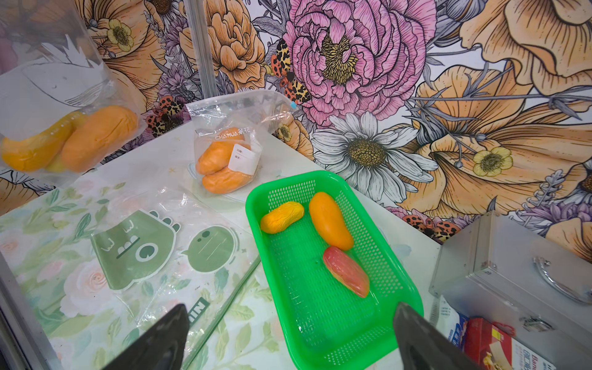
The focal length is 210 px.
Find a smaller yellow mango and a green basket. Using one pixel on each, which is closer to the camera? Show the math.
Smaller yellow mango: pixel (276, 221), depth: about 50.2 cm
Green basket: pixel (338, 326), depth: about 42.6 cm
Comparison: 42.6 < 50.2
Closer: green basket
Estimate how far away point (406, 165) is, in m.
0.515
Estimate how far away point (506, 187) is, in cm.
42.2
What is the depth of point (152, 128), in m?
0.707
